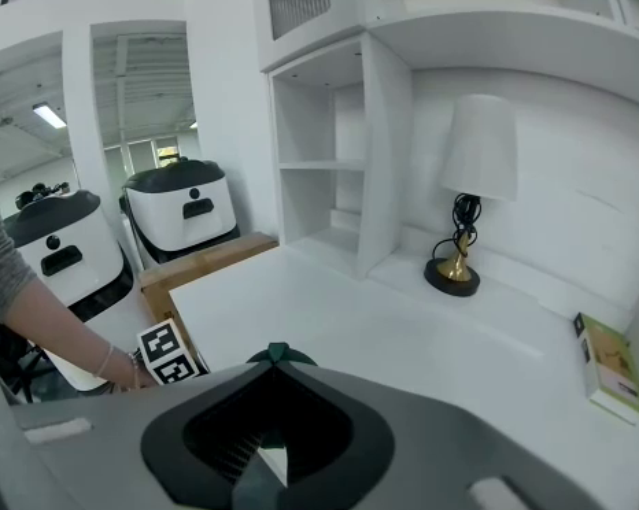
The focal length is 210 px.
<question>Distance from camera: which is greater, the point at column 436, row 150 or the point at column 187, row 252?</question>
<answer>point at column 187, row 252</answer>
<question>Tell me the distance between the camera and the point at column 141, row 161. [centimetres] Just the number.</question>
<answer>335.1</answer>
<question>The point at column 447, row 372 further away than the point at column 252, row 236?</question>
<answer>no</answer>
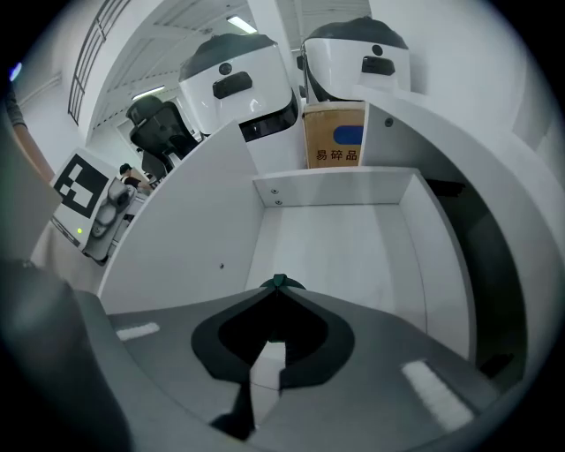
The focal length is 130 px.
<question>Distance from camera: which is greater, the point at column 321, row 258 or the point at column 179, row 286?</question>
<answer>point at column 321, row 258</answer>
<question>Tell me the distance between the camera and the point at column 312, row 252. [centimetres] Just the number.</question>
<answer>21.8</answer>
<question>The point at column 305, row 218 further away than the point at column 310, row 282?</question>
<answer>yes</answer>
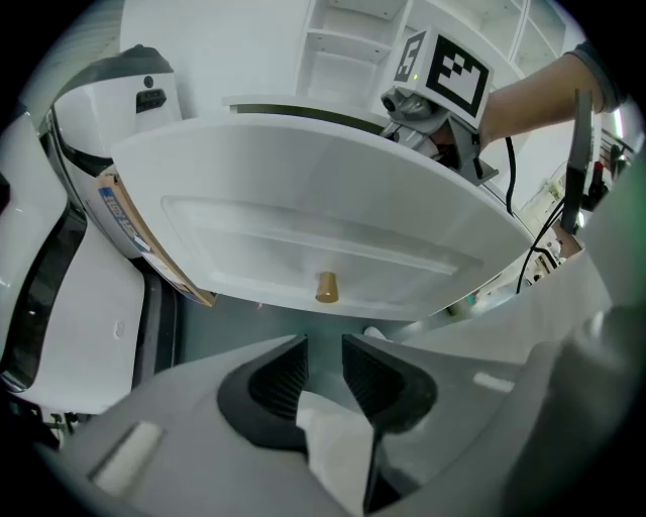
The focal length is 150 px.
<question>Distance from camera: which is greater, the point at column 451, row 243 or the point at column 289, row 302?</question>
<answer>point at column 289, row 302</answer>
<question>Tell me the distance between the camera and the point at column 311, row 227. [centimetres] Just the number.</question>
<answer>9.6</answer>
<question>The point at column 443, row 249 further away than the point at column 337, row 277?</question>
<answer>no</answer>
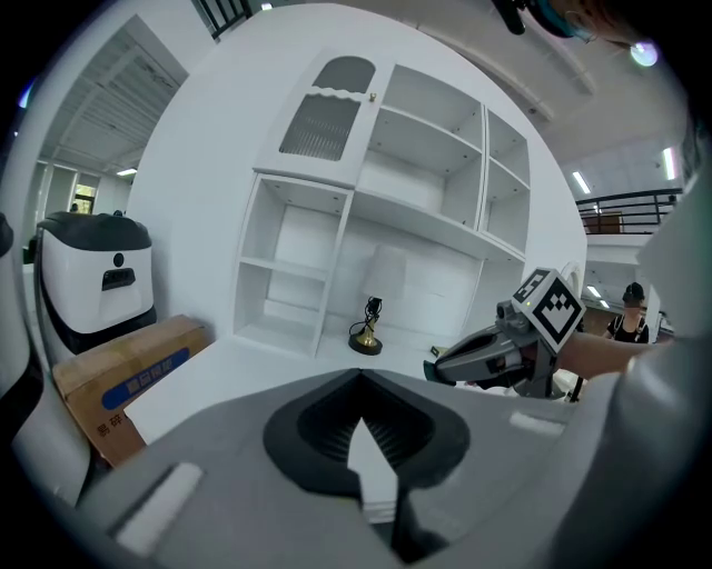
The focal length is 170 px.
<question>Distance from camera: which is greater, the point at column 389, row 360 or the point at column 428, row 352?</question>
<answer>point at column 428, row 352</answer>
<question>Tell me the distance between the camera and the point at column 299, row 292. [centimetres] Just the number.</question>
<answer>68.2</answer>
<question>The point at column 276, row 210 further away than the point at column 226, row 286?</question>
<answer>no</answer>
